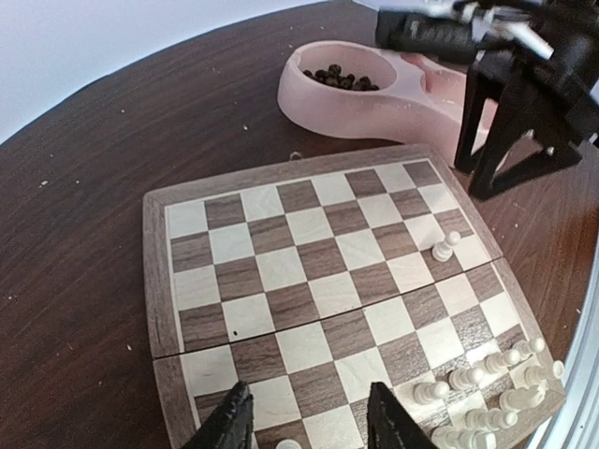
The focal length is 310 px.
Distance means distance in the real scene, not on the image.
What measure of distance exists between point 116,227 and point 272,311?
0.172 meters

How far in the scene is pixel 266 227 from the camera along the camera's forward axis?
239mm

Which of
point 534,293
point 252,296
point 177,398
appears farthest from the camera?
point 534,293

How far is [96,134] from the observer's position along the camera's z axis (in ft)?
1.057

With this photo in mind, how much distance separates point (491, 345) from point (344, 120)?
0.845 ft

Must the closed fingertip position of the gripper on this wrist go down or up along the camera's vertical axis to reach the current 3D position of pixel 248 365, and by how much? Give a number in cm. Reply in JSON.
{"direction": "down", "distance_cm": 2.9}

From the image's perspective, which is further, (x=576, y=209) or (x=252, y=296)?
(x=576, y=209)

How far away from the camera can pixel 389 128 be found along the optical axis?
33.0 cm

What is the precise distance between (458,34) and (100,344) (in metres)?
0.312

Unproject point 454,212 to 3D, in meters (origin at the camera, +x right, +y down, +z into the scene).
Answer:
(0.131, -0.019, 0.261)

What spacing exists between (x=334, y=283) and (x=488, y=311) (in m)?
0.125

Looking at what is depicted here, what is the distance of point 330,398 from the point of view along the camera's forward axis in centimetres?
17.7

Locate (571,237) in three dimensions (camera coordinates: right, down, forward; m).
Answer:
(0.323, 0.004, 0.293)

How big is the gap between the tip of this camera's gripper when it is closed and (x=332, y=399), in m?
0.098

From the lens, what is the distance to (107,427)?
6.64 inches

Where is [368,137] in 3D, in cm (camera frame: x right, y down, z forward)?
(6.8, -10.9, 33.8)

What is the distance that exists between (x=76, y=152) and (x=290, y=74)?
276mm

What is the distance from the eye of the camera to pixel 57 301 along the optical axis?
21.3 cm

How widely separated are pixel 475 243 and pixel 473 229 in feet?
0.047

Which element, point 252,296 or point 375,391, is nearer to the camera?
point 375,391

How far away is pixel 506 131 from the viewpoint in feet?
0.474

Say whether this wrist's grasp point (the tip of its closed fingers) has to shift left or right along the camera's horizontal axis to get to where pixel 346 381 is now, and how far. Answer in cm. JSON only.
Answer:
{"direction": "right", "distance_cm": 2.3}

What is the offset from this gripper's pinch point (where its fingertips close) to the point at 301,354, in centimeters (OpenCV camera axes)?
(-0.5, 2.3, 9.8)

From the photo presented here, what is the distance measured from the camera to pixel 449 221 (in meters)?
0.256

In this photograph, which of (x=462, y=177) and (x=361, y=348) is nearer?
(x=361, y=348)

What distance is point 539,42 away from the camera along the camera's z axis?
120 mm

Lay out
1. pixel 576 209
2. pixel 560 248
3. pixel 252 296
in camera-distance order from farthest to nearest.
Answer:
pixel 576 209, pixel 560 248, pixel 252 296
